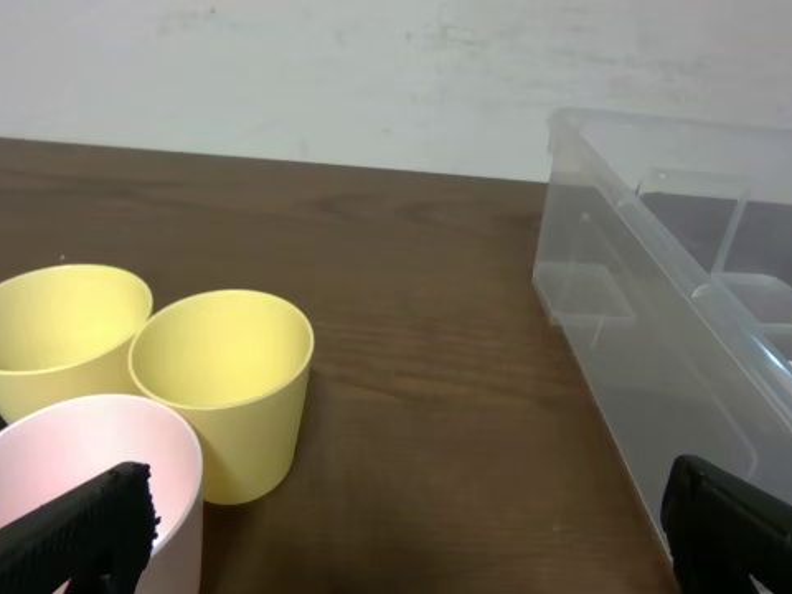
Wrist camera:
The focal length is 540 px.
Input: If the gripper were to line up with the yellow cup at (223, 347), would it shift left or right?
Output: left
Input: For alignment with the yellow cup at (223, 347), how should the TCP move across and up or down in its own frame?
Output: left: 8.9cm, then down: 7.1cm
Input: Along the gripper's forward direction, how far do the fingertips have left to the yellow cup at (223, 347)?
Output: around 16.4cm
